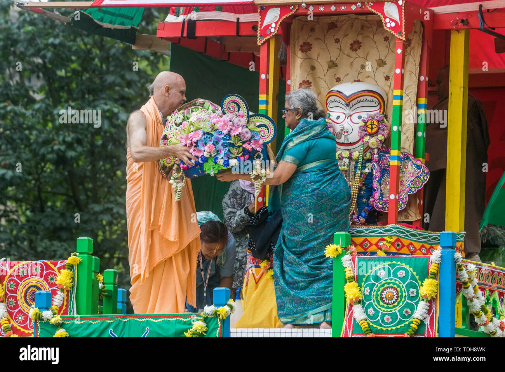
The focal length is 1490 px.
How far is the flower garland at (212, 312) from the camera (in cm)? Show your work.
Opposite edges: (185, 336), (232, 299)
Actual span: about 39.6 cm
Apparent span = sqrt((232 - 185)^2 + (336 - 299)^2) = 60 px
Distance from the camera = focal length * actual span / apparent span = 1490 * 39.6 / 60 = 983.4 cm
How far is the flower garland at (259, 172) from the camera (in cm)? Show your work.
Opposite edges: (257, 152), (255, 197)
Actual span: about 37.6 cm
Apparent span = sqrt((257 - 255)^2 + (197 - 152)^2) = 45 px
Distance from the camera = focal length * actual span / apparent span = 1490 * 37.6 / 45 = 1245.0 cm
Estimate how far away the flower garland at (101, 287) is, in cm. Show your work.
Opposite edges: (99, 272), (103, 297)
Actual span: about 22.0 cm
Apparent span = sqrt((103 - 99)^2 + (297 - 272)^2) = 25 px
Distance from the camera = focal length * actual span / apparent span = 1490 * 22.0 / 25 = 1311.2 cm
